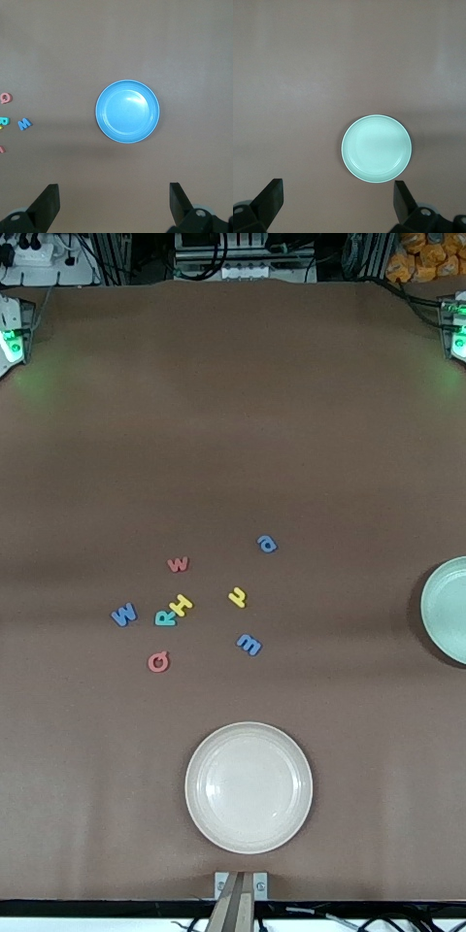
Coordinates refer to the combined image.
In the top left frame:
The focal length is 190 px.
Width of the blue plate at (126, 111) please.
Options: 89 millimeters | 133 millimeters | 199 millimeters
199 millimeters

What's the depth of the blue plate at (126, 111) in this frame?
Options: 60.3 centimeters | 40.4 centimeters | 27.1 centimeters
60.3 centimeters

